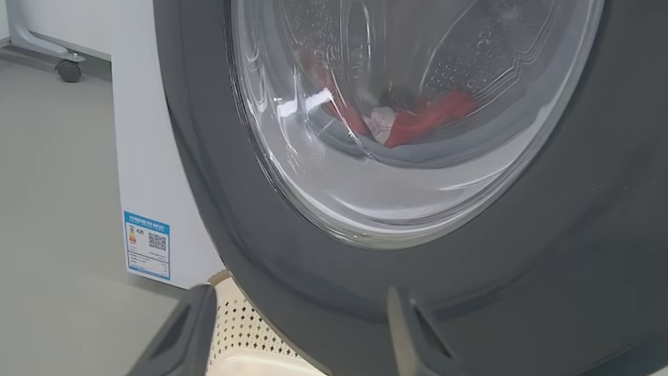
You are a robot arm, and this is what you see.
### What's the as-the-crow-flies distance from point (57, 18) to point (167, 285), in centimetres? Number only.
83.3

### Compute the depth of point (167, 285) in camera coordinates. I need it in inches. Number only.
26.0

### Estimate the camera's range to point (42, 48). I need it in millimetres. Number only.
1136

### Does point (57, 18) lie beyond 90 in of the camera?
no

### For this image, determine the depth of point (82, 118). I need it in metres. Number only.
1.024

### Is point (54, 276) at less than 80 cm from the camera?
yes

